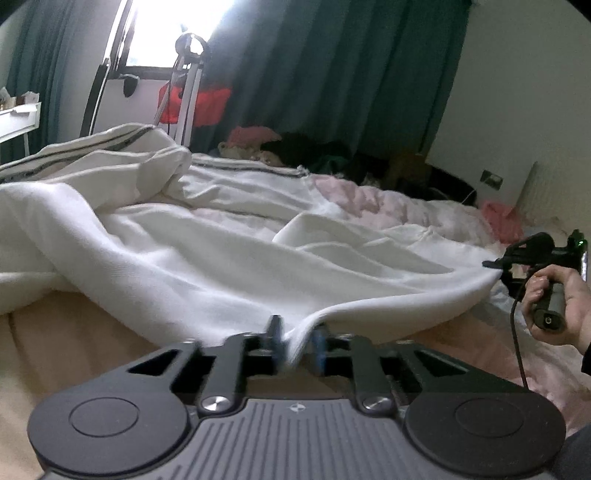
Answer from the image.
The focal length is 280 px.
camera range gap the spot at (219, 31) over the spot at (195, 63) = 0.197 meters
the spot at (400, 46) depth from viewpoint = 1.330 meters
lens-to-pale pink sheet at (406, 207) distance = 0.701 meters
